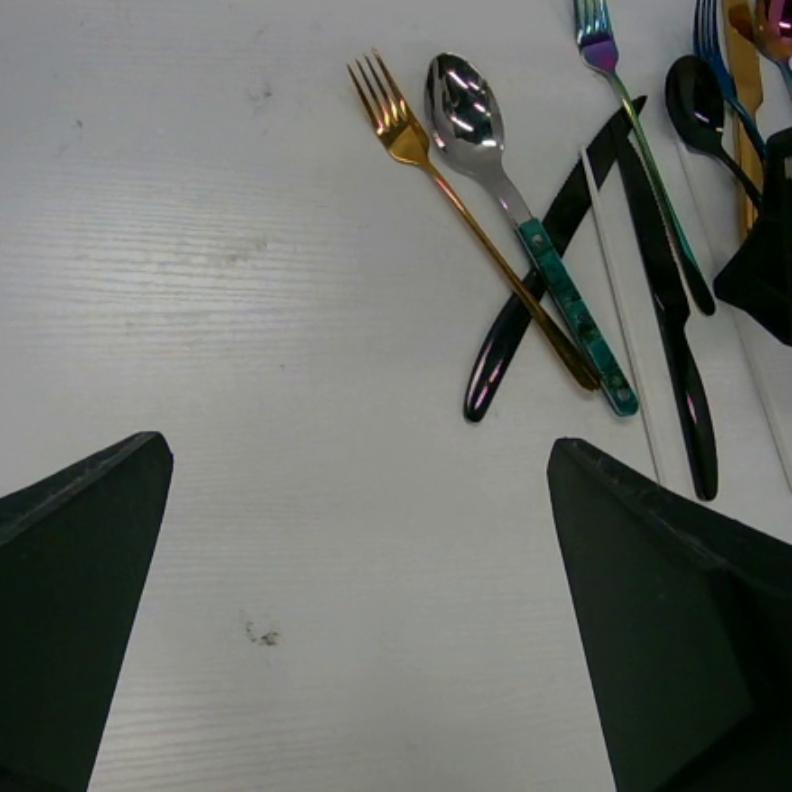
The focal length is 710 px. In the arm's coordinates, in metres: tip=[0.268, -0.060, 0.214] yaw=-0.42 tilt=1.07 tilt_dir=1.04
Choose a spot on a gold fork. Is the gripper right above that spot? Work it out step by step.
Gold fork: at (401, 134)
Going straight down, the gripper lands at: (294, 474)
Offset right in the picture: about 0.050 m
Offset up in the picture: about 0.177 m
Picture right, in the arm's axes = (cos(yaw), sin(yaw)) = (cos(-0.42), sin(-0.42)) = (0.913, -0.408)
Picture up, in the arm's axes = (-sin(yaw), cos(yaw)) = (0.408, 0.913)
Move = offset right * picture right + offset up * picture up = 0.050 * (0.913, -0.408) + 0.177 * (0.408, 0.913) = (0.118, 0.141) m
Goal = tip + move = (0.268, -0.060) + (0.118, 0.141) = (0.386, 0.081) m
Length of the move = sqrt(0.118^2 + 0.141^2) = 0.184 m
Lined up (within 0.02 m)? 0.184 >= 0.02, so no
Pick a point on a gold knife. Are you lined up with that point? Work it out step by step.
Gold knife: at (738, 6)
Going straight down, the gripper lands at: (294, 474)
Offset right in the picture: about 0.256 m
Offset up in the picture: about 0.280 m
Picture right, in the arm's axes = (cos(yaw), sin(yaw)) = (cos(-0.42), sin(-0.42)) = (0.913, -0.408)
Picture up, in the arm's axes = (-sin(yaw), cos(yaw)) = (0.408, 0.913)
Move = offset right * picture right + offset up * picture up = 0.256 * (0.913, -0.408) + 0.280 * (0.408, 0.913) = (0.348, 0.151) m
Goal = tip + move = (0.268, -0.060) + (0.348, 0.151) = (0.616, 0.091) m
Length of the move = sqrt(0.348^2 + 0.151^2) = 0.379 m
Lined up (within 0.02 m)? 0.379 >= 0.02, so no
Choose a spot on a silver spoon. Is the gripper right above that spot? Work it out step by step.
Silver spoon: at (460, 110)
Going straight down, the gripper lands at: (294, 474)
Offset right in the picture: about 0.077 m
Offset up in the picture: about 0.185 m
Picture right, in the arm's axes = (cos(yaw), sin(yaw)) = (cos(-0.42), sin(-0.42)) = (0.913, -0.408)
Picture up, in the arm's axes = (-sin(yaw), cos(yaw)) = (0.408, 0.913)
Move = offset right * picture right + offset up * picture up = 0.077 * (0.913, -0.408) + 0.185 * (0.408, 0.913) = (0.146, 0.137) m
Goal = tip + move = (0.268, -0.060) + (0.146, 0.137) = (0.414, 0.077) m
Length of the move = sqrt(0.146^2 + 0.137^2) = 0.200 m
Lined up (within 0.02 m)? 0.200 >= 0.02, so no
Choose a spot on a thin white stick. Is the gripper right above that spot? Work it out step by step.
Thin white stick: at (686, 159)
Going straight down, the gripper lands at: (294, 474)
Offset right in the picture: about 0.218 m
Offset up in the picture: about 0.181 m
Picture right, in the arm's axes = (cos(yaw), sin(yaw)) = (cos(-0.42), sin(-0.42)) = (0.913, -0.408)
Picture up, in the arm's axes = (-sin(yaw), cos(yaw)) = (0.408, 0.913)
Move = offset right * picture right + offset up * picture up = 0.218 * (0.913, -0.408) + 0.181 * (0.408, 0.913) = (0.273, 0.076) m
Goal = tip + move = (0.268, -0.060) + (0.273, 0.076) = (0.541, 0.016) m
Length of the move = sqrt(0.273^2 + 0.076^2) = 0.283 m
Lined up (within 0.02 m)? 0.283 >= 0.02, so no
